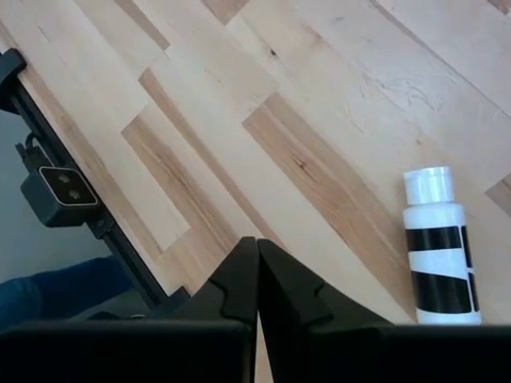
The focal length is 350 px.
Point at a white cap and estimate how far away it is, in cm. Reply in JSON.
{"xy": [429, 185], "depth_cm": 20.9}
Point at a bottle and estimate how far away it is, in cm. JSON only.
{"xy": [441, 265], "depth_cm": 20.1}
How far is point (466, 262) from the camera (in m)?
0.20
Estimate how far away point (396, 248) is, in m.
0.24
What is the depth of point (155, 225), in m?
0.30
